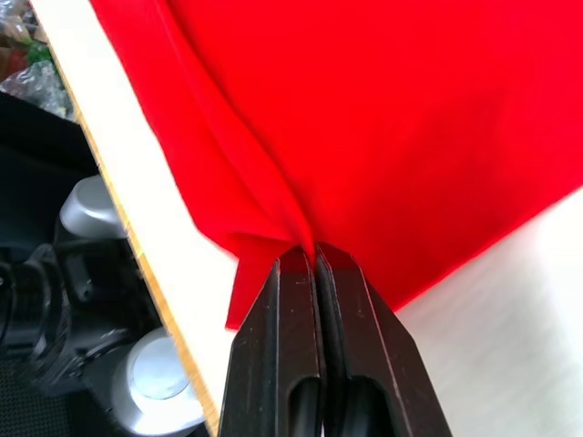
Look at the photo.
Farther one, point (33, 272) or point (83, 207)?
A. point (83, 207) B. point (33, 272)
A
Which lies at the greater depth: point (533, 193) or point (359, 401)?
A. point (359, 401) B. point (533, 193)
B
depth from camera for point (138, 180)
A. 4.3 cm B. 8.8 cm C. 18.0 cm
C
Find the depth of point (199, 135).
A. 14.6 cm B. 126.4 cm C. 29.9 cm D. 61.5 cm
A
Range to point (60, 15)?
A. 35.5 cm B. 25.0 cm
B
In three-dimensional space, how far apart are point (199, 135) and point (83, 207)?
A. 111.2 cm B. 58.3 cm C. 30.5 cm
C
Distance from point (60, 15) to point (533, 193)?
A. 16.3 cm B. 8.5 cm C. 30.9 cm
C
